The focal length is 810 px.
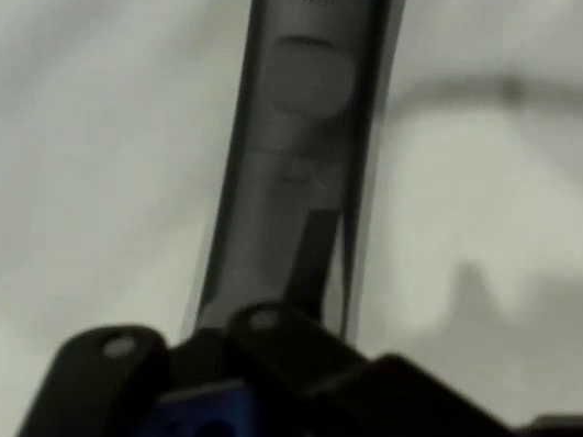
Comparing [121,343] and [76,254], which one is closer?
[121,343]

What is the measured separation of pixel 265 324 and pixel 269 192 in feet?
0.536

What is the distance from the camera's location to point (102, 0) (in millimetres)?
302

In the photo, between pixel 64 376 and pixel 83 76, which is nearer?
pixel 64 376

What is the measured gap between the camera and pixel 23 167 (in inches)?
11.86

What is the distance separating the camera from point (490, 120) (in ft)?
0.965

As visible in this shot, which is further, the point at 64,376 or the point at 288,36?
the point at 288,36

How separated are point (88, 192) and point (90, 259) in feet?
0.078

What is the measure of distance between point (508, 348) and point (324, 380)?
8.28 inches

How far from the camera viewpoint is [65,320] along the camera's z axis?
0.299 metres

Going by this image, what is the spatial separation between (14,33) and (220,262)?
0.114 metres

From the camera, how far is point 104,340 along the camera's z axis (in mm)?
113

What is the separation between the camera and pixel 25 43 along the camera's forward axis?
303mm

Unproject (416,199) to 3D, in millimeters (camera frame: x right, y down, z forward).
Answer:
(46, -7, 294)

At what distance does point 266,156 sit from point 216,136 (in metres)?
0.028

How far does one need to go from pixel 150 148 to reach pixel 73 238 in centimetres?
4.1

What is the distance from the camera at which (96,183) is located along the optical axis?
0.300 meters

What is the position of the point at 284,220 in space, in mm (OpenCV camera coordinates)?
(-2, 0, 277)

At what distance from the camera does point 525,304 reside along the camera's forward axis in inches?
11.50

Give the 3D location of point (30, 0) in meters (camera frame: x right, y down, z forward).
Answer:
(-0.094, -0.079, 0.303)

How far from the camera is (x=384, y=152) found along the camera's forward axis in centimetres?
29.5
